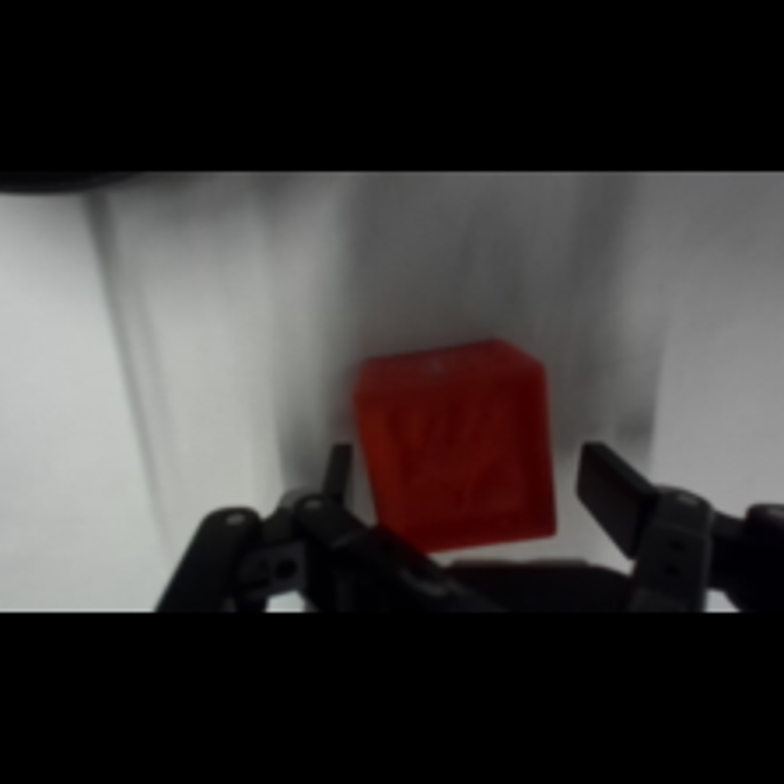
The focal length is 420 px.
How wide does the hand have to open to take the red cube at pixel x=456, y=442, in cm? ~5.6 centimeters
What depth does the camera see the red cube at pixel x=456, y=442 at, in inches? ~5.3 inches
